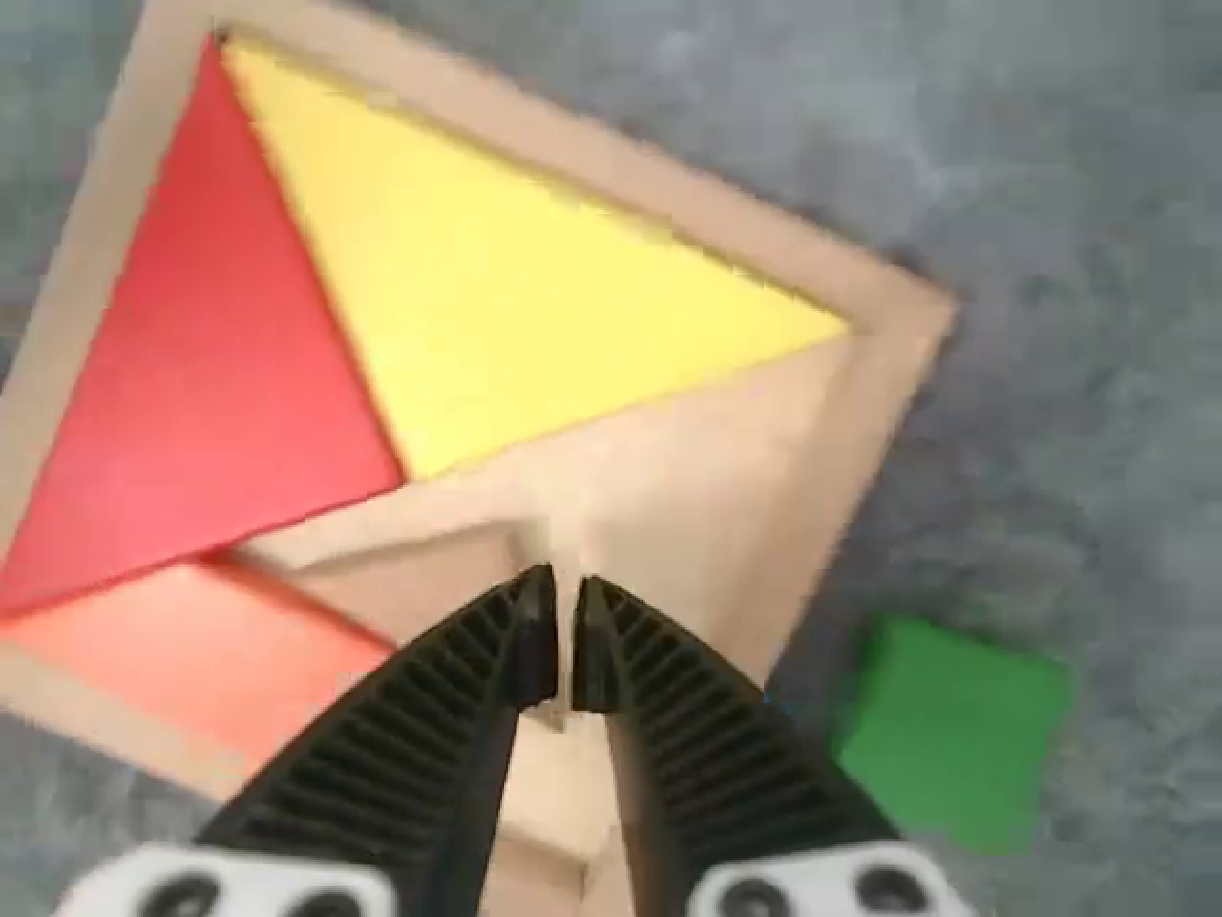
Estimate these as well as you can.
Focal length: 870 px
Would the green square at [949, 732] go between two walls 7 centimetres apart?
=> Yes
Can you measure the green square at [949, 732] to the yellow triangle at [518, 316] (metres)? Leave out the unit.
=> 0.097
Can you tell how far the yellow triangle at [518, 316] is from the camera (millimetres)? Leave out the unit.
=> 132
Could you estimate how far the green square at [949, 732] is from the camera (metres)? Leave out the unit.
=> 0.143
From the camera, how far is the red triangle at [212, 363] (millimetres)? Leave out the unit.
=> 131
